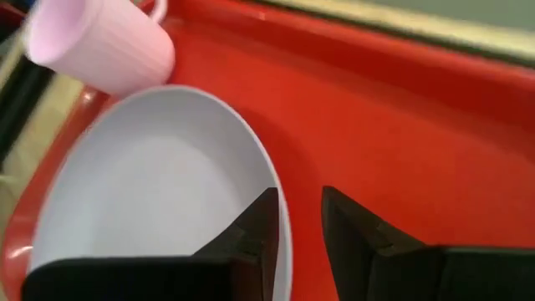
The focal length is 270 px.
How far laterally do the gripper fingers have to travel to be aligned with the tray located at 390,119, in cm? 6.8 cm to the right
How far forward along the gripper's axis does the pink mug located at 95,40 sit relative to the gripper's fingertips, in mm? 124 mm
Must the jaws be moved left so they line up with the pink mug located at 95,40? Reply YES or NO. YES
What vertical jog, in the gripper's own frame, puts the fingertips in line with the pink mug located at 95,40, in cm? 6.3 cm up
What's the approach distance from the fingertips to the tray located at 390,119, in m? 0.078 m
